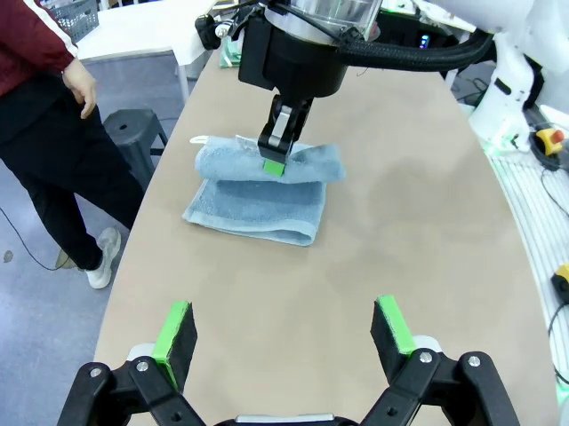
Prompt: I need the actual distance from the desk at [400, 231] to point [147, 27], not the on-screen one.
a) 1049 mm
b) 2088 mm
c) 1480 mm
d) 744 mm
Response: a)

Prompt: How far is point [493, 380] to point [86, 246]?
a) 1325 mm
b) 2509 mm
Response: a)

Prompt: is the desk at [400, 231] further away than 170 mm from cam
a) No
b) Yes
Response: b)

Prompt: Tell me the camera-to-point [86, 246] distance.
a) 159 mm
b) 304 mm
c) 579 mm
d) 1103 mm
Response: d)

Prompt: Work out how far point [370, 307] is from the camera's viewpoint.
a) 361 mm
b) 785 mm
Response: a)

